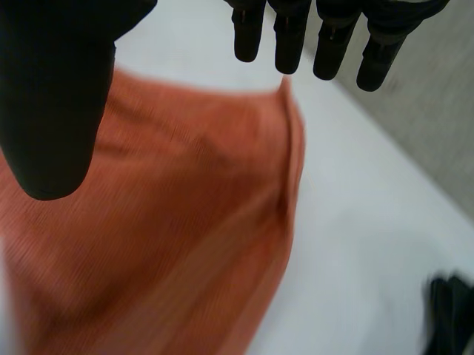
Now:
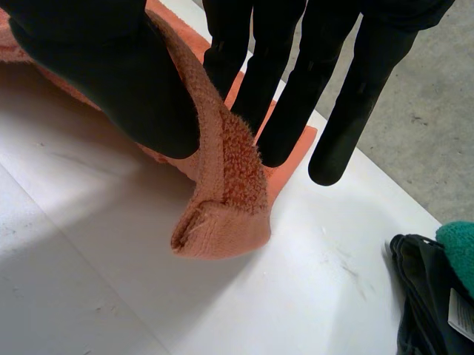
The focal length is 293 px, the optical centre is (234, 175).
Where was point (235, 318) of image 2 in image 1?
[293, 316]
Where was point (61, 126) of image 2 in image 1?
[190, 175]
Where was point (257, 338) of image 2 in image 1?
[306, 332]
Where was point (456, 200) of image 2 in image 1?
out of view
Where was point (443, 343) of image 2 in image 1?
out of view
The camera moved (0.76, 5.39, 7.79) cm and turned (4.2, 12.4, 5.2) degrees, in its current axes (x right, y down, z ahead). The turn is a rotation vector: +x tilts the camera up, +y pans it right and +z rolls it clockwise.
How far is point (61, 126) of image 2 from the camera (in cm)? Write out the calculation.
Same point in image 1: (190, 175)
Lens distortion: small
Corrected for the turn = (190, 175) rotated by (-4.2, -12.4, -5.2) degrees = (123, 204)
Parallax in y = 204 - 126 = 78 px
Pixels from centre = 204 - 175 = 29 px
Depth = (focal length * move down - pixels from centre * move ahead) / parallax = (293 * 5.39 - 29 * 7.79) / 78 = (1579.27 - 225.91) / 78 = 1353.36 / 78 = 17.4 cm
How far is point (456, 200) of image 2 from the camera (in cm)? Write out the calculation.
Same point in image 1: out of view, so can't triangulate
Depth ~ 51.9 cm
